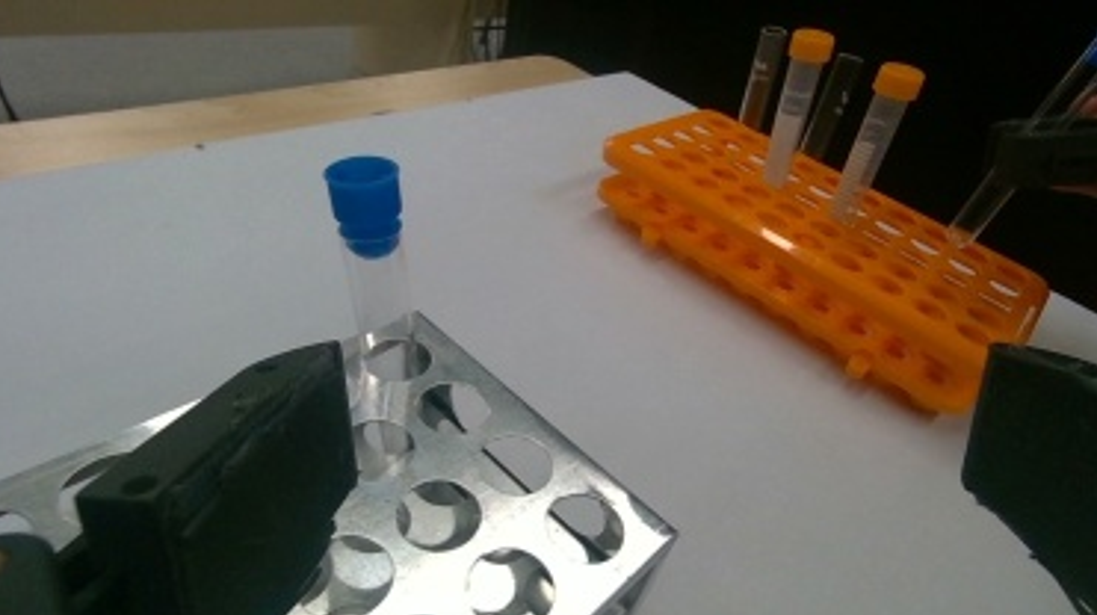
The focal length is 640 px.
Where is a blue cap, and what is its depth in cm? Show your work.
Position in the image: (362, 178)
Opposite edges: (363, 158), (363, 255)
Span in pixels = 255 - 158 = 97 px
Actual span ≈ 2.2 cm
Distance = focal length · actual span / span in pixels = 640 · 2.2 / 97 = 14.5 cm
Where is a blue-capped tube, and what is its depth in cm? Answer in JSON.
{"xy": [1068, 96], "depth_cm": 29.1}
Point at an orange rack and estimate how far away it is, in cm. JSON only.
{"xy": [906, 303], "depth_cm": 30.8}
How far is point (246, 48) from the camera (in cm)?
179.0
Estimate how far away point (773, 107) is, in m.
1.178
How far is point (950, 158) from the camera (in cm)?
96.4
